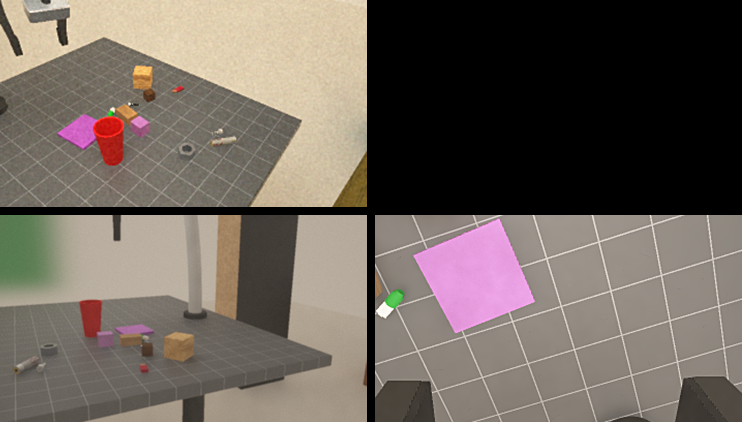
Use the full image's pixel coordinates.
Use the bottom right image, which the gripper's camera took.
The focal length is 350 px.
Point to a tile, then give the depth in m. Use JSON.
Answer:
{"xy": [475, 276], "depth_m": 0.357}

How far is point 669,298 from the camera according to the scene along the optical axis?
1.323ft

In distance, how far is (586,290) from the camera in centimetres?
38.7

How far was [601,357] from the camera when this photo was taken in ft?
1.388

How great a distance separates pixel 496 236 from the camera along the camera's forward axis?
344mm

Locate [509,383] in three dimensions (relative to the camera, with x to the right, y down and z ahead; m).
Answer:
(-0.059, 0.077, 0.422)

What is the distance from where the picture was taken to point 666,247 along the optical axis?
0.379 m

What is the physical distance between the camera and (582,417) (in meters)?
0.455

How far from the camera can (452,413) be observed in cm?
42.9

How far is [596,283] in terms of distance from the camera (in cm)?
38.6

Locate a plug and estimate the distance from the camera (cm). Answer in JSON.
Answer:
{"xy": [391, 302], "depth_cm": 35.0}
